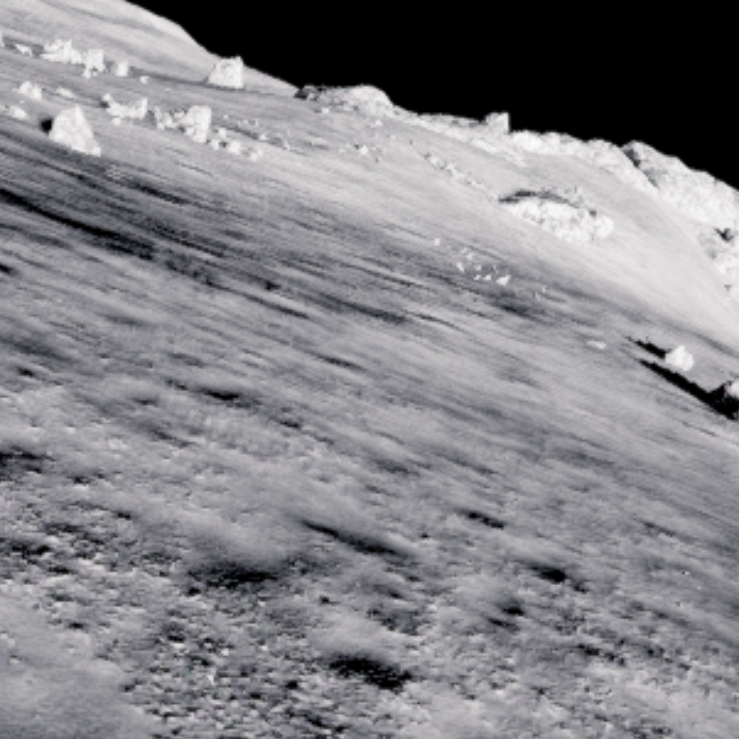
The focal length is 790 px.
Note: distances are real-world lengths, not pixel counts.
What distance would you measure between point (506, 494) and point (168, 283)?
273 inches

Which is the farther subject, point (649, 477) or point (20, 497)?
point (649, 477)

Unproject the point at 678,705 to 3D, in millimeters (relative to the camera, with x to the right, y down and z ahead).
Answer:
(2500, 2801, 6779)

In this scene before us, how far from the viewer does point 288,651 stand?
4.94 meters

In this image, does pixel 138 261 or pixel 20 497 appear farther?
pixel 138 261

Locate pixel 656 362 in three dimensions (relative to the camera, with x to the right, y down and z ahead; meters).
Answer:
(10.80, 0.01, 34.22)

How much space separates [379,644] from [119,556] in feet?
6.47

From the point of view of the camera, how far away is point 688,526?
12822 millimetres

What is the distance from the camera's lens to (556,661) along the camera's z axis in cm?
654

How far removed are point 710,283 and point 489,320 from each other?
6970 cm

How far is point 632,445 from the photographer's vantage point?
1758 cm

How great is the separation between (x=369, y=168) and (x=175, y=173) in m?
26.9

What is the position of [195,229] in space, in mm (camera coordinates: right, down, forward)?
(-4648, -3615, 20871)

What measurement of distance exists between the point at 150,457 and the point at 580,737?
4055 millimetres

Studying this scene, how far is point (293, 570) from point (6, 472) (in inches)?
91.9

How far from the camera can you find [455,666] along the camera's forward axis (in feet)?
18.8

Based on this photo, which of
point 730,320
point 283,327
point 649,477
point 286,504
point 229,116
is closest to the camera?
point 286,504

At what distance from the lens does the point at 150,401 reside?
8.10 m

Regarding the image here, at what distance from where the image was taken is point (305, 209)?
34599 millimetres

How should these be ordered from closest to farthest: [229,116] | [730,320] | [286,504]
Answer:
[286,504]
[229,116]
[730,320]

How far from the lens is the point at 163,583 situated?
5.02 m

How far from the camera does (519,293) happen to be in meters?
36.6

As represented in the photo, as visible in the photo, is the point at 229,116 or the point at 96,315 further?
the point at 229,116
